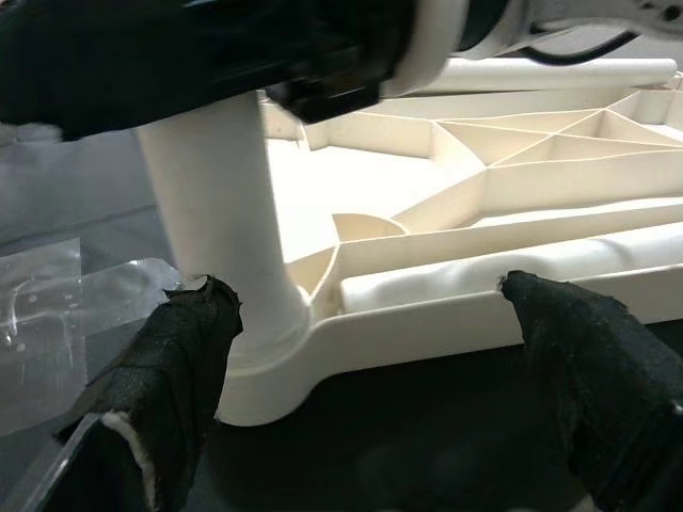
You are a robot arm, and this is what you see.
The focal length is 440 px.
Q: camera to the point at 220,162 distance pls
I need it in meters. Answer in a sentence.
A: From the lens, the point at 220,162 is about 0.119 meters away.
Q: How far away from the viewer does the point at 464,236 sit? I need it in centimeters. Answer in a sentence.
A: In this image, the depth of the point at 464,236 is roughly 21.0 centimeters.
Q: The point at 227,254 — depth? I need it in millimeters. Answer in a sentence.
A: The camera sees the point at 227,254 at a depth of 136 millimeters.
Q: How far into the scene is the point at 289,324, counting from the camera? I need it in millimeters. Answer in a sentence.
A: The estimated depth of the point at 289,324 from the camera is 163 millimeters.
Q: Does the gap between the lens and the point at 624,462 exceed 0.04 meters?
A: yep
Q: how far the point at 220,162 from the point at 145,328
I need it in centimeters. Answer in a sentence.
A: In the real scene, the point at 220,162 and the point at 145,328 are separated by 5.9 centimeters, point to point.
